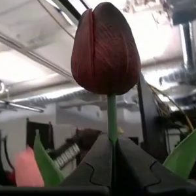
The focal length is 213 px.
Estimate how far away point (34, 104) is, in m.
5.126
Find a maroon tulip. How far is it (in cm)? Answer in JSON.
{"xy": [105, 41], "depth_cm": 10.1}
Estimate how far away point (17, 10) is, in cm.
273.5
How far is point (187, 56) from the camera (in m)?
3.354
